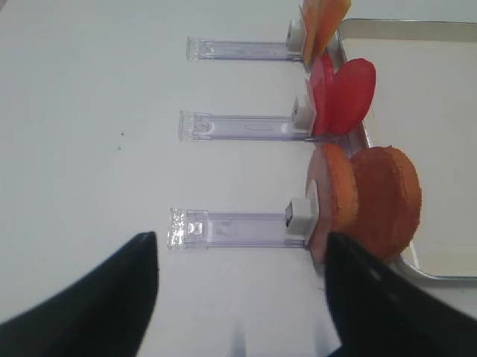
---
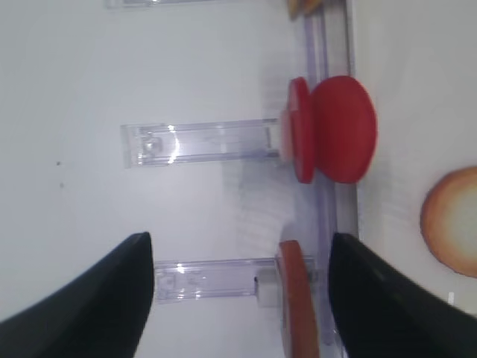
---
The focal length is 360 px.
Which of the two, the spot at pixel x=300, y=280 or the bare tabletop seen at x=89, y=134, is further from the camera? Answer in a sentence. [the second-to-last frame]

Out of the spot at pixel x=300, y=280 and the bare tabletop seen at x=89, y=134, the one further from the camera is the bare tabletop seen at x=89, y=134.

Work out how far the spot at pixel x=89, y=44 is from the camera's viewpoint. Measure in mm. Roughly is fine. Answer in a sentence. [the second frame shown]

Measured from the camera, the spot at pixel x=89, y=44 is 323 millimeters away.

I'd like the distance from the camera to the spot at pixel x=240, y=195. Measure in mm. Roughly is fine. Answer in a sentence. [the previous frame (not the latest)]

The spot at pixel x=240, y=195 is at a depth of 365 millimeters.

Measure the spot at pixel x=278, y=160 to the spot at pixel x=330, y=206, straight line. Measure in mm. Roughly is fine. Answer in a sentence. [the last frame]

The distance from the spot at pixel x=278, y=160 to the spot at pixel x=330, y=206 is 64 millimeters.

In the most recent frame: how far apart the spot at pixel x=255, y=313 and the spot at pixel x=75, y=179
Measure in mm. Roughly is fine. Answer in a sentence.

The distance separating the spot at pixel x=255, y=313 and the spot at pixel x=75, y=179 is roughly 207 millimeters.

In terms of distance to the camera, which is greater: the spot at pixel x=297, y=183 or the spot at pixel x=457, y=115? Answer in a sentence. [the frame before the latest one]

Ranking the spot at pixel x=297, y=183 and the spot at pixel x=457, y=115 by depth, the farther comes out as the spot at pixel x=457, y=115.

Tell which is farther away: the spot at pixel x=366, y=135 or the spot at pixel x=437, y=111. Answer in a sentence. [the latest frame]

Ranking the spot at pixel x=366, y=135 and the spot at pixel x=437, y=111 by depth, the farther comes out as the spot at pixel x=437, y=111.

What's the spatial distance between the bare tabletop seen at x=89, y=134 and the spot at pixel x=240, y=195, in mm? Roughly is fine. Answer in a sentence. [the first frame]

The 3D distance between the bare tabletop seen at x=89, y=134 and the spot at pixel x=240, y=195 comes to 183 millimeters.

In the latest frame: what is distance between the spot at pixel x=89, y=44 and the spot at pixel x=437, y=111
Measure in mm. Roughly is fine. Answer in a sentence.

The distance from the spot at pixel x=89, y=44 to the spot at pixel x=437, y=111 is 311 millimeters.

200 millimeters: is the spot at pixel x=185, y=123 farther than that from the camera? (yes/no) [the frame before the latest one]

Yes

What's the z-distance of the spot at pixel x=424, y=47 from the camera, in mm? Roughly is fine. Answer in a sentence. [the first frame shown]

The camera sees the spot at pixel x=424, y=47 at a depth of 512 millimeters.

